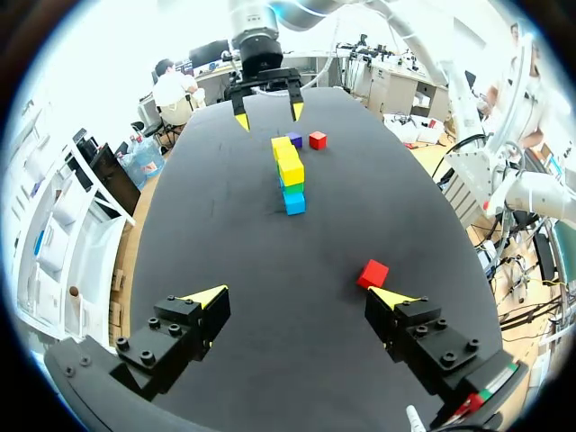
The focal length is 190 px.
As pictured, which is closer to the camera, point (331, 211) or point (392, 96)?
point (331, 211)

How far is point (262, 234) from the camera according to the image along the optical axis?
0.304m

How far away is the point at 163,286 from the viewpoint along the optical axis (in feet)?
0.821

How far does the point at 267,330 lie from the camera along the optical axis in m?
0.219

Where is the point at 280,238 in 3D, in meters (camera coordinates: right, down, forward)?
(-0.026, 0.028, 0.299)

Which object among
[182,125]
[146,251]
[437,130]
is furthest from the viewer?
[182,125]

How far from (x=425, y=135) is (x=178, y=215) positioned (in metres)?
2.463

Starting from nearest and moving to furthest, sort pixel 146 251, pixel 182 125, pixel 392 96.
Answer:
pixel 146 251
pixel 392 96
pixel 182 125

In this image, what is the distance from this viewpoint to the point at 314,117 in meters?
0.528

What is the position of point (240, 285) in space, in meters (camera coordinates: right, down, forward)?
(-0.081, 0.095, 0.256)

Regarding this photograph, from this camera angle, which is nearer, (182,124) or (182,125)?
(182,124)

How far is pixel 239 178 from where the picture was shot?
0.382 m

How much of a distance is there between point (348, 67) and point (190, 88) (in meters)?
2.125

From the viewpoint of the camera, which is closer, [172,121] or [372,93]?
[172,121]

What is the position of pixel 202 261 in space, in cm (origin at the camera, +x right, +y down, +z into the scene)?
(-15.5, 6.7, 27.8)

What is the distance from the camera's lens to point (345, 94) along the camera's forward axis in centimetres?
66.7

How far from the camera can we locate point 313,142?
41.9 cm

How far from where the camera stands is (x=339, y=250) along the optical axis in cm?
28.2

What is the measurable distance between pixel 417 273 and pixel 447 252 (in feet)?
0.293

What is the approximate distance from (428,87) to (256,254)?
2755 millimetres

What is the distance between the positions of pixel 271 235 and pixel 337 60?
10.277 ft

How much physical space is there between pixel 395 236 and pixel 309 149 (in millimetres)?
274

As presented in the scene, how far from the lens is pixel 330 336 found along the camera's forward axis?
8.33 inches
